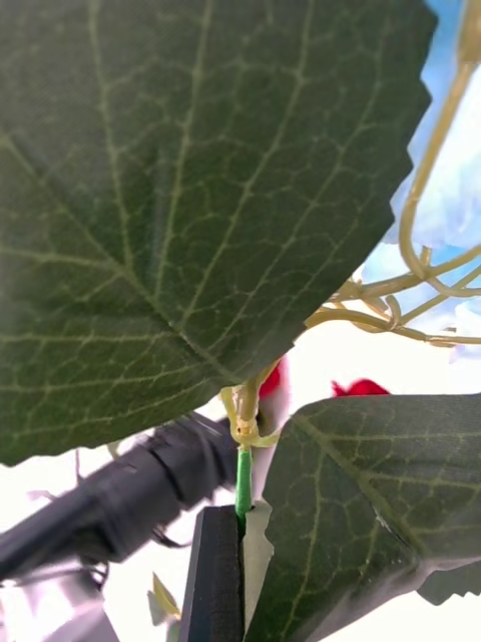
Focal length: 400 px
Operator: What depth would a depth sensor at the camera report for the point at (127, 596), in meters?
Robot: Looks like 0.594 m.
Operator: Can you tell how far the point at (458, 374) is from the camera, in meters?
Robot: Somewhere near 0.300 m.
Operator: Which is farther away in this picture, the point at (306, 384) or the point at (101, 543)?
Robot: That's the point at (306, 384).
